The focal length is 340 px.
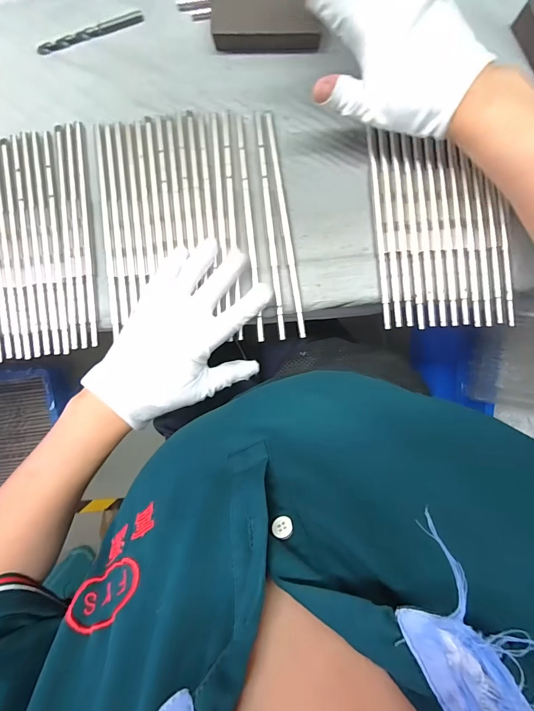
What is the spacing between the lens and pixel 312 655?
132 millimetres

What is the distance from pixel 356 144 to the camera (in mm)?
317

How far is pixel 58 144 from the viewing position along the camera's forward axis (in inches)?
12.97

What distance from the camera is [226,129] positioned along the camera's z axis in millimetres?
320

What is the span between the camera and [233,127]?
32.0cm

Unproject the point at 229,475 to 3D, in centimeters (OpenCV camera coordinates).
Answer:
(-2.2, 7.2, 20.4)

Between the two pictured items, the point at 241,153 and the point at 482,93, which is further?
the point at 241,153

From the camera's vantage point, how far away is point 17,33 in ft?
1.075

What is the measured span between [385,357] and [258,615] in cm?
32.8

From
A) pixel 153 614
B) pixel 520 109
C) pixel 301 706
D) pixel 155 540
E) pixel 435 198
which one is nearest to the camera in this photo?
pixel 301 706

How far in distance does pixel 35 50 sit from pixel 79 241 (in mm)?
185

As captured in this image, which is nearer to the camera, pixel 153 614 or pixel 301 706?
pixel 301 706

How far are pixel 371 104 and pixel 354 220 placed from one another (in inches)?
3.49

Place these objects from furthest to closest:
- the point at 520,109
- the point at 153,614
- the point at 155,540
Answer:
the point at 520,109 → the point at 155,540 → the point at 153,614

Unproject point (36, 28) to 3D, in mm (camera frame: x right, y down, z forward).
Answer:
(-220, -312, 327)

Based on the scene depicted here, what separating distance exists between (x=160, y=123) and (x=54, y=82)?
4.37 inches

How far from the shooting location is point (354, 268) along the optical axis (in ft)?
1.065

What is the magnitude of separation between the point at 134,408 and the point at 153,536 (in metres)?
0.110

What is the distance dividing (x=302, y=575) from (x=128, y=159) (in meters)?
0.364

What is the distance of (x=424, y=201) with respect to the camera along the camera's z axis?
311 millimetres

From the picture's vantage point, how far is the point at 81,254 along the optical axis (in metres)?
0.331

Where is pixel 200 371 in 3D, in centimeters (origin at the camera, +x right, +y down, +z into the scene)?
(-5.9, 1.4, 30.5)
